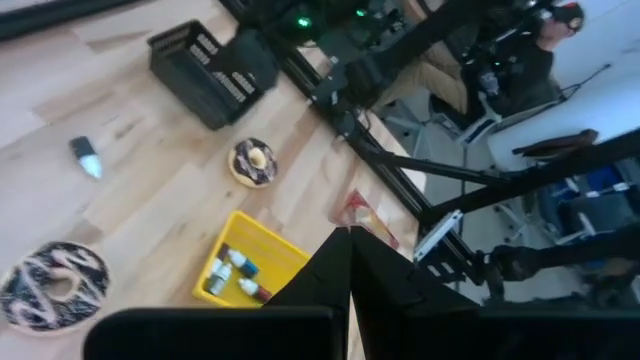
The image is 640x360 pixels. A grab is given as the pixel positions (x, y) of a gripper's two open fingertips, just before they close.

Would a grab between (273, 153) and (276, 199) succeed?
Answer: No

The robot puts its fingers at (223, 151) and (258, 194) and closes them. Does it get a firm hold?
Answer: Yes

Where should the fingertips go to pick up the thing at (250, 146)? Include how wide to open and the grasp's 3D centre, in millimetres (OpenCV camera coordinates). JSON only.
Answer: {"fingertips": [[232, 144], [267, 188]], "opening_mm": 90, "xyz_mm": [-117, -27, 526]}

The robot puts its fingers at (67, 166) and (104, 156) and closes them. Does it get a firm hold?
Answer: Yes

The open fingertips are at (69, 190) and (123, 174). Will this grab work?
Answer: No

